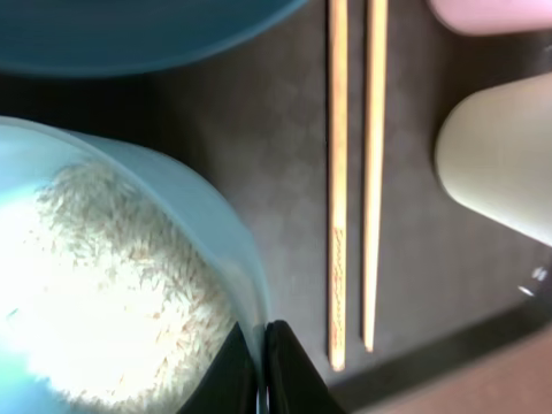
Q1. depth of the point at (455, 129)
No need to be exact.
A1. 17 cm

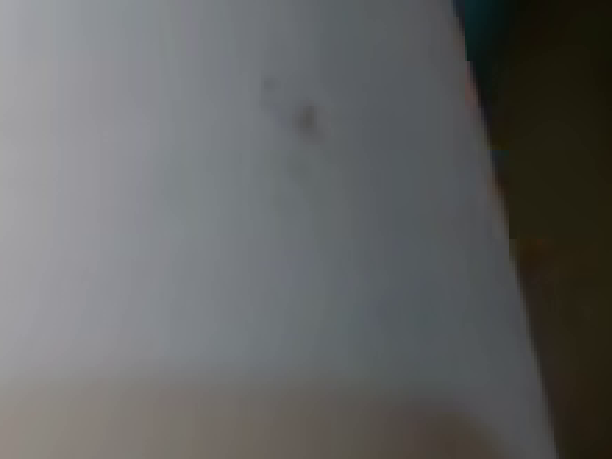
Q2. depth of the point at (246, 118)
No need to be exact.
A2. 7 cm

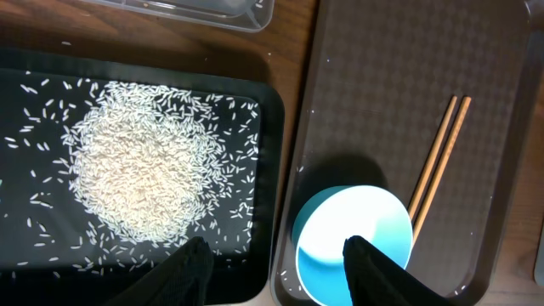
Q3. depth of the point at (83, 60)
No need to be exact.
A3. 18 cm

